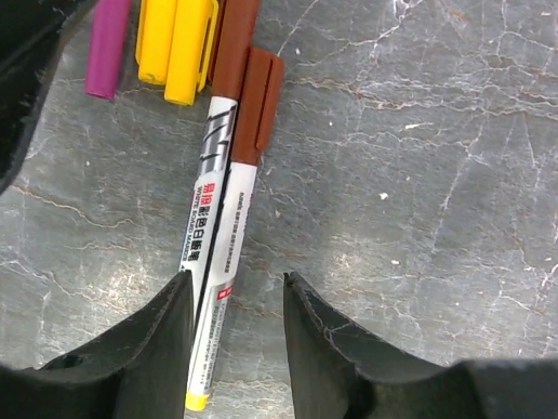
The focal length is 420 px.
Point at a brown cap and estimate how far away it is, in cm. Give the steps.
Location: (238, 14)
Edge pixels: (221, 33), (251, 39)
Size in the image = √((251 - 221)² + (39 - 33)²) = 31 px
True size ≈ 1.1 cm
Depth = focal length · true size / size in the image = 420 · 1.1 / 31 = 14.9 cm
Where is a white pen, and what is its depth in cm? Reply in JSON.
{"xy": [218, 184], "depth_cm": 15.5}
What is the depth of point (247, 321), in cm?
17.1
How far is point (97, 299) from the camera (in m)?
0.176
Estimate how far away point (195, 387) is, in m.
0.167
